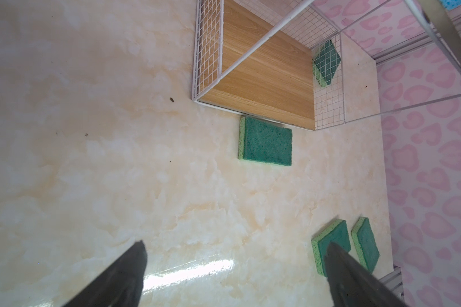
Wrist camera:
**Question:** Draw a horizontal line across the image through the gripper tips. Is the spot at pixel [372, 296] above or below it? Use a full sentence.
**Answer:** The spot at pixel [372, 296] appears below the gripper tips in the image.

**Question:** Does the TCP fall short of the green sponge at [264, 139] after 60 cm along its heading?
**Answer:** No

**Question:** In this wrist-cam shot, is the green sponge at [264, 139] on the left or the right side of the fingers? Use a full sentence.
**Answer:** To bring the tool in line with the green sponge at [264, 139], nudge it right.

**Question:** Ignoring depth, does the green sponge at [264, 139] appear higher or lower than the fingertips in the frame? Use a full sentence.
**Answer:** The green sponge at [264, 139] is higher in the frame.

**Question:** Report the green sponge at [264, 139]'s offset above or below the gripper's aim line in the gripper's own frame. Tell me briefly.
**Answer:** Move the gripper 5.7 cm down.

